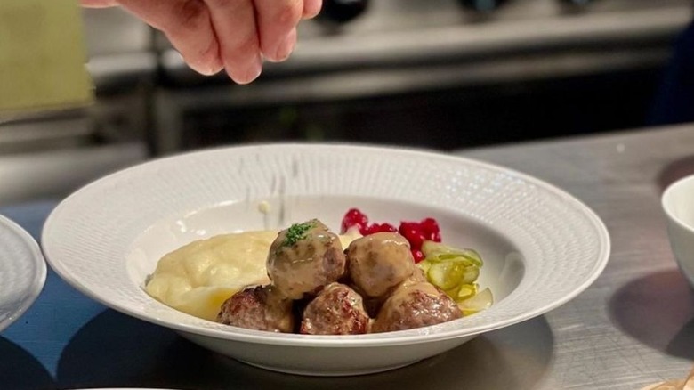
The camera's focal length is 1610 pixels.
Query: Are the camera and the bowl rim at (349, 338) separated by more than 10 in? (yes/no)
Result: Yes.
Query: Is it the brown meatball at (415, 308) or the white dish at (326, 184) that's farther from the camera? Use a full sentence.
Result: Comparing the white dish at (326, 184) and the brown meatball at (415, 308), the more distant object is the white dish.
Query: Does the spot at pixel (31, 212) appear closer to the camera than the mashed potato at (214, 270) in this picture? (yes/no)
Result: No.
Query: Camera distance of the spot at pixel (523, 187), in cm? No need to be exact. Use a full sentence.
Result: The camera sees the spot at pixel (523, 187) at a depth of 87 cm.
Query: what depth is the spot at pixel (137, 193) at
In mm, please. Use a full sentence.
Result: In this image, the depth of the spot at pixel (137, 193) is roughly 841 mm.
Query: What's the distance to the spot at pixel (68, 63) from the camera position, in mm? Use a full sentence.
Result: The camera is separated from the spot at pixel (68, 63) by 611 mm.
